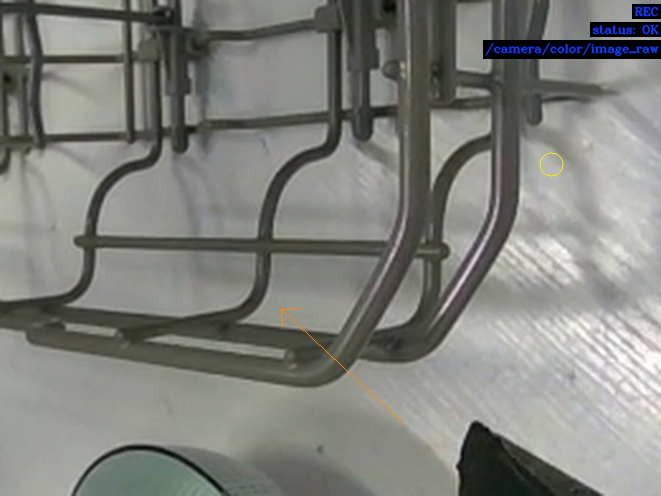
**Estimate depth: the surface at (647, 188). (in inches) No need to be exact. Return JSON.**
{"answer_in": 10}

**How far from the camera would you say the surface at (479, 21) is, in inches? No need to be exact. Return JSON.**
{"answer_in": 11}

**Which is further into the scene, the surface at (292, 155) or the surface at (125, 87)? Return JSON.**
{"answer": "surface at (125, 87)"}

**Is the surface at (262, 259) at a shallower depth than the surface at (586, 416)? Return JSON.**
{"answer": false}

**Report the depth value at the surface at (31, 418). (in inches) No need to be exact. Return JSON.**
{"answer_in": 17}

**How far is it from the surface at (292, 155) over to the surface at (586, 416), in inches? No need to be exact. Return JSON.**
{"answer_in": 5}

